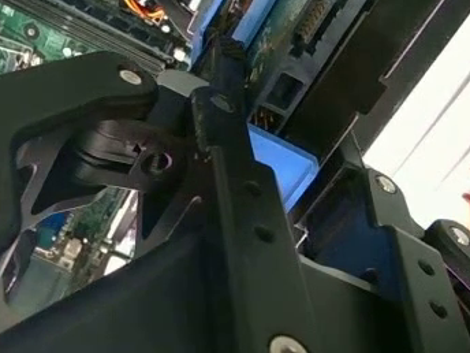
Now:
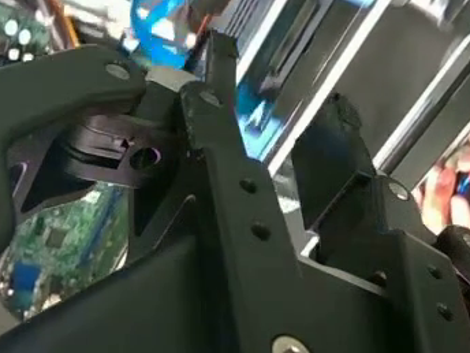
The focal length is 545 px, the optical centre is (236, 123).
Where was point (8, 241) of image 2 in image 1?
on the gripper
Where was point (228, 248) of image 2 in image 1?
on the gripper
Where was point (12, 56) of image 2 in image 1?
out of view
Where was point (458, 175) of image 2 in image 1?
out of view
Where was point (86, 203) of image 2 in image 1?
hidden
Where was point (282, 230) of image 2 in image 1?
on the gripper
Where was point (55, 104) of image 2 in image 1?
on the gripper
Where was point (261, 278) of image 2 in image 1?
on the gripper
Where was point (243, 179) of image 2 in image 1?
on the gripper
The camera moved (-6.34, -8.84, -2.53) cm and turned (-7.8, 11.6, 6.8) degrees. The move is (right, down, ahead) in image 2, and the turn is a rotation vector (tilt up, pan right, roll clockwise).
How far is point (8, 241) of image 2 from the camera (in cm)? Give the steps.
In image 1: it moves with the camera, so can't triangulate
Depth ≈ 6.6 cm
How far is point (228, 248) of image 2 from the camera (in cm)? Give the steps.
In image 1: it moves with the camera, so can't triangulate
Depth ≈ 7.4 cm
